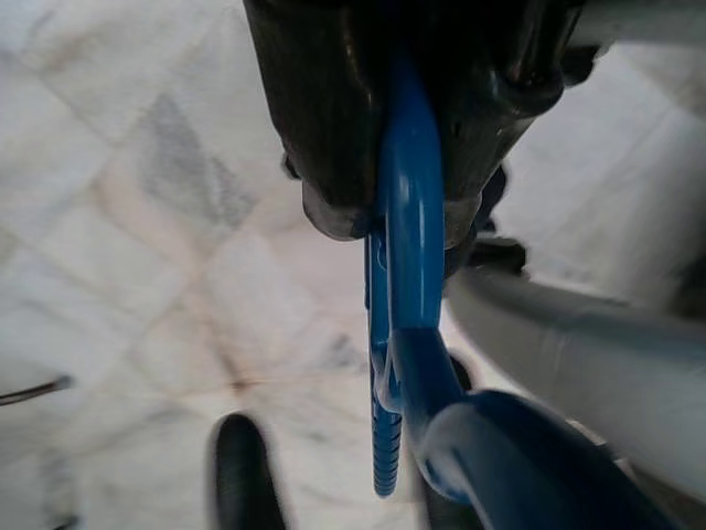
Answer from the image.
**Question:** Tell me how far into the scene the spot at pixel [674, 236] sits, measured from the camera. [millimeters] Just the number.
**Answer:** 1143

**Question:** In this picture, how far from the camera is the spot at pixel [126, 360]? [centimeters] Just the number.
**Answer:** 85.9

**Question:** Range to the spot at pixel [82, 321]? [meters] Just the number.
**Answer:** 0.849

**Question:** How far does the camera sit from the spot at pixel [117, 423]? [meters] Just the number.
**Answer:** 0.885

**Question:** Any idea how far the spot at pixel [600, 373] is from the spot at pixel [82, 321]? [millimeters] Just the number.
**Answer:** 897

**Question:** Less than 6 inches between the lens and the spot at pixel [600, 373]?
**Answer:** no

